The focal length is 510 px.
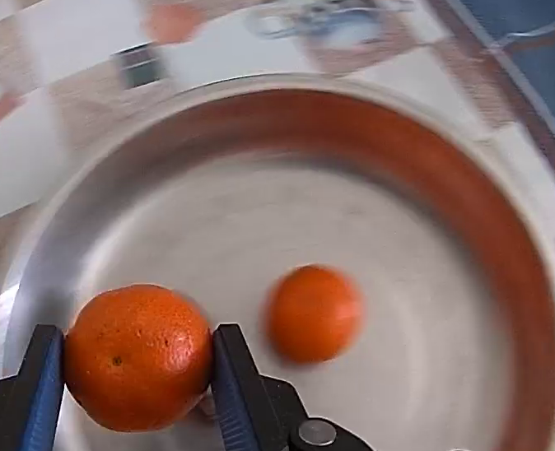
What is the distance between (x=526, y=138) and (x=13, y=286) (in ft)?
0.805

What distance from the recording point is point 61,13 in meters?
0.243

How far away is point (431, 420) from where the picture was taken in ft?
0.624

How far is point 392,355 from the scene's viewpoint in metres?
0.199

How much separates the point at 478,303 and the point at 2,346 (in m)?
0.190

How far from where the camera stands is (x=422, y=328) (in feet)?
0.667

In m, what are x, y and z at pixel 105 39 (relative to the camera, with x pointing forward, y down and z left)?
(0.240, -0.098, 0.086)

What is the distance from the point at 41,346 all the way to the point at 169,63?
0.585 ft

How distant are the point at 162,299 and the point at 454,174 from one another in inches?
5.58

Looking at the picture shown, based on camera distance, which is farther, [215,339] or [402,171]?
[402,171]

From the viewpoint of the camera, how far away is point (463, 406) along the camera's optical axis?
7.54 inches

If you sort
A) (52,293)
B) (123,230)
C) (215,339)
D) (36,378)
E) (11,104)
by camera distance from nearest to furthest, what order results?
(36,378) → (215,339) → (52,293) → (123,230) → (11,104)

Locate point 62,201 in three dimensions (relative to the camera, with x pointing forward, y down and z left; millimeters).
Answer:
(180, -9, 81)

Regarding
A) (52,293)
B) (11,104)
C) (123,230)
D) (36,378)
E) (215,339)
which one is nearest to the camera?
(36,378)

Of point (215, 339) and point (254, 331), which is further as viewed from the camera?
point (254, 331)

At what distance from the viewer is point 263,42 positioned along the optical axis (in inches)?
9.71

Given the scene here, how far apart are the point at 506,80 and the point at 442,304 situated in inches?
4.98

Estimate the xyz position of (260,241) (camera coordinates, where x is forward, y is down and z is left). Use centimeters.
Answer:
(21.2, 0.7, 0.7)

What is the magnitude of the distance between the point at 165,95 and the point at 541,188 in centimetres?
19.2

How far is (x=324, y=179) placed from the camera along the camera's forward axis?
0.220m

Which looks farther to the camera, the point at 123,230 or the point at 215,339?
the point at 123,230

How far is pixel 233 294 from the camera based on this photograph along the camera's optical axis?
0.204 metres

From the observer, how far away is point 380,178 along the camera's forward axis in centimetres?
21.8
